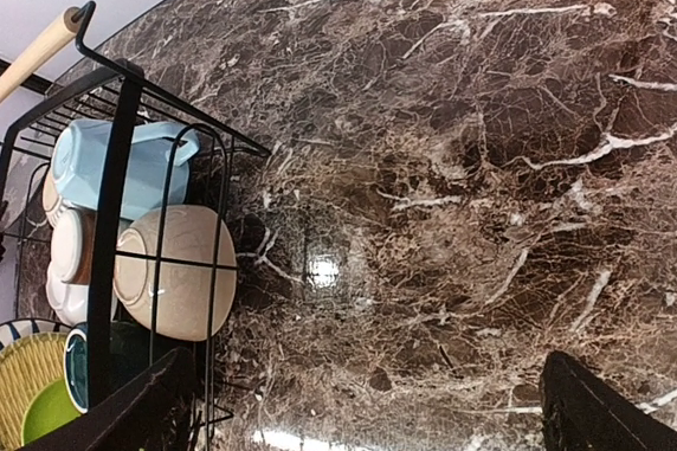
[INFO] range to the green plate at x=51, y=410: 24cm.
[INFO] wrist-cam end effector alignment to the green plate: Left: 29cm, down: 21cm.
